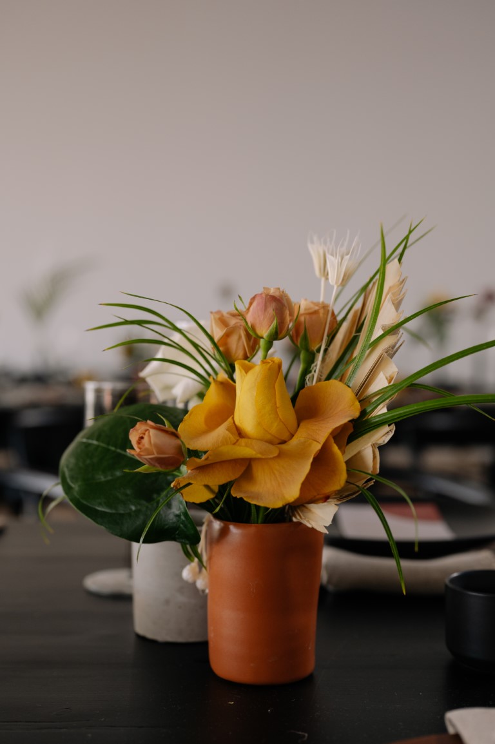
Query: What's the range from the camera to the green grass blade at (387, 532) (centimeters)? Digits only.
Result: 79.6
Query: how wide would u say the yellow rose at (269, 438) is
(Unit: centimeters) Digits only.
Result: 11.7
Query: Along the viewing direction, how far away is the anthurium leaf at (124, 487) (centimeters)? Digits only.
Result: 89.3
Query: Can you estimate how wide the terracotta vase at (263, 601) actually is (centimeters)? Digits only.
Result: 8.2
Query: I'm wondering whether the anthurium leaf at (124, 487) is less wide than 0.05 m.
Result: no
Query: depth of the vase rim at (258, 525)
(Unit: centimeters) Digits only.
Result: 86.0
